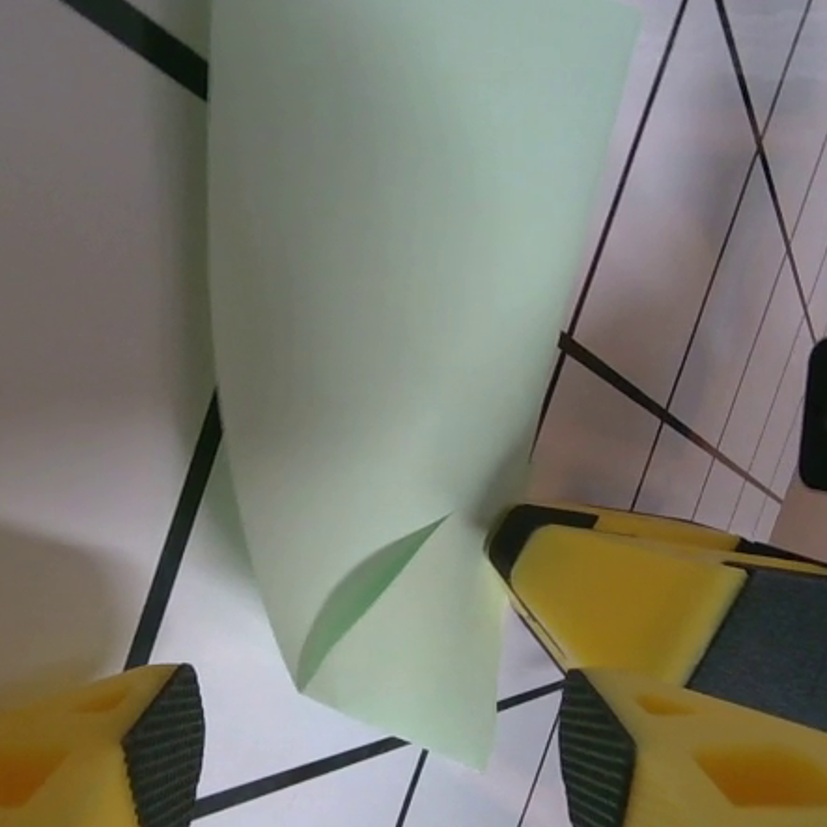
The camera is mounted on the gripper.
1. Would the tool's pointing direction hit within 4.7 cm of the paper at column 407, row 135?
no
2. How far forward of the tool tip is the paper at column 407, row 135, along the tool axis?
I'd say 5.1 cm.
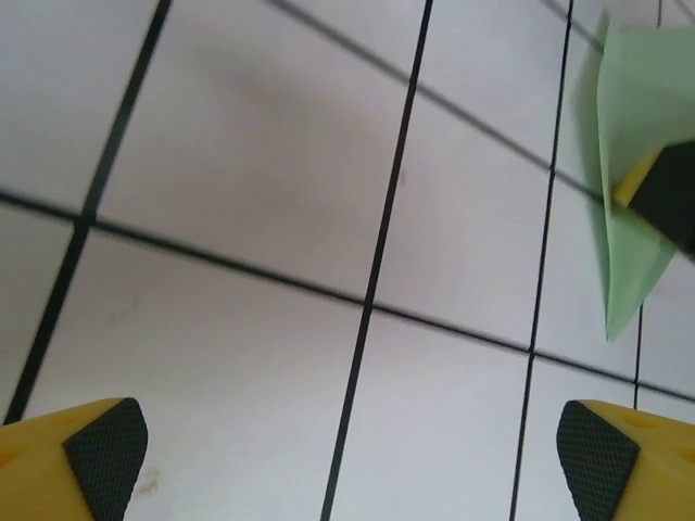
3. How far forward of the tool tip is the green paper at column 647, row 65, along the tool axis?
I'd say 26.4 cm.
